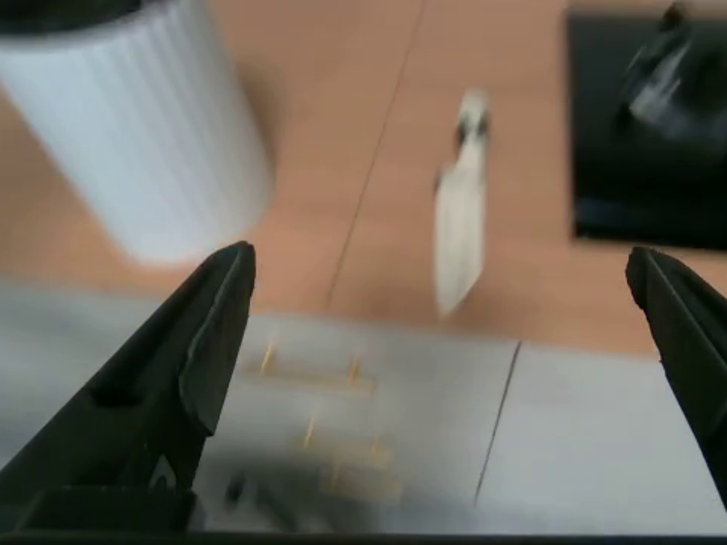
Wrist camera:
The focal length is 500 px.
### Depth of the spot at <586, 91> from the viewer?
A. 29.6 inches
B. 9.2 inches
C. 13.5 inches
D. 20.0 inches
D. 20.0 inches

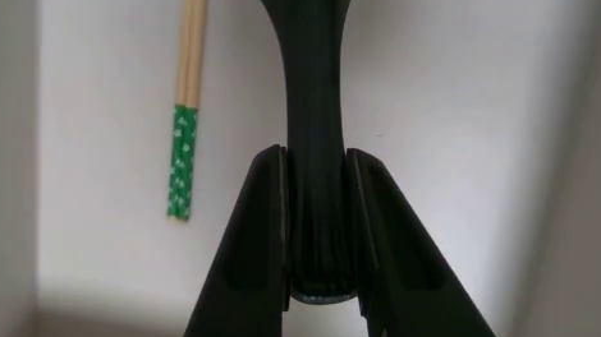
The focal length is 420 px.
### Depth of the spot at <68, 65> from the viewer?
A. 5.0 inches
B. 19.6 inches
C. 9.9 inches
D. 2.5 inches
C. 9.9 inches

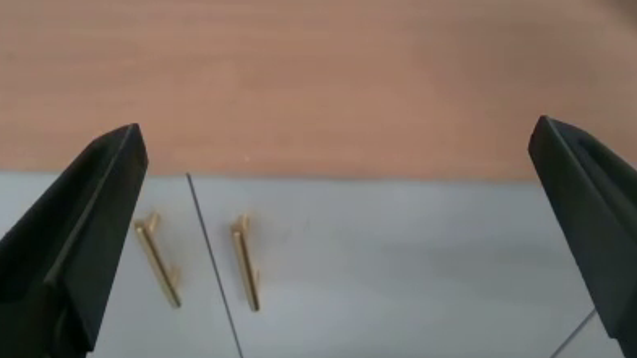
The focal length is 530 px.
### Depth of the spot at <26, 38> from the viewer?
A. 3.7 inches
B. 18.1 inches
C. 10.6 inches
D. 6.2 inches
B. 18.1 inches

